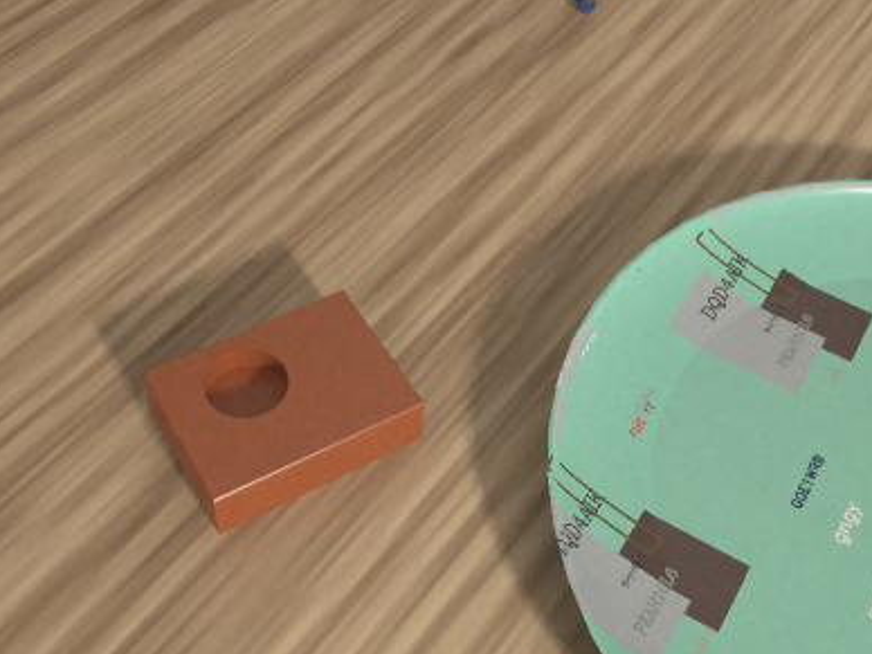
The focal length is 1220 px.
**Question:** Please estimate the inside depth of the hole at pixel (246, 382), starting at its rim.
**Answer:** Approximately 8 mm.

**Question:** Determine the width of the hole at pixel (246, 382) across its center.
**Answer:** Approximately 24 mm.

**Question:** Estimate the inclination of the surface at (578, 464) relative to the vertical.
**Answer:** Approximately 65 degrees.

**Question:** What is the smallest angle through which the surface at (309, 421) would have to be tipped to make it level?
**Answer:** Approximately 0 degrees.

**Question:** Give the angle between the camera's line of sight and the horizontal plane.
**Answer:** Approximately 52 degrees.

